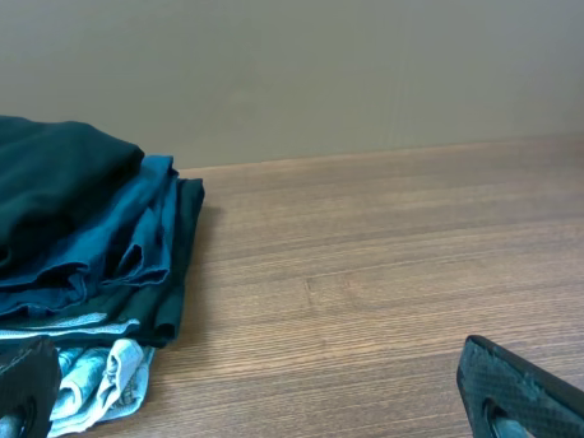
camera to the blue cloth located at [129, 232] distance pls
(in centimeters) Format: JSON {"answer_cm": 32.7}
How far left or right should I steer the arm to line up with the blue cloth located at [129, 232] (centimeters)? Format: JSON Positive means right. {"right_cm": -10.5}
